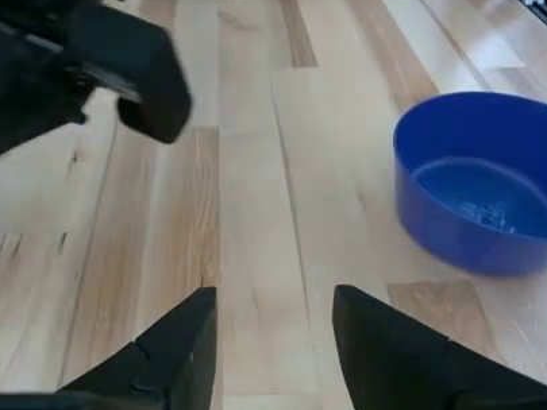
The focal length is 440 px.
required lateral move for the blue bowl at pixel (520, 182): Right
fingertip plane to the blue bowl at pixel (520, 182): 18.2 cm
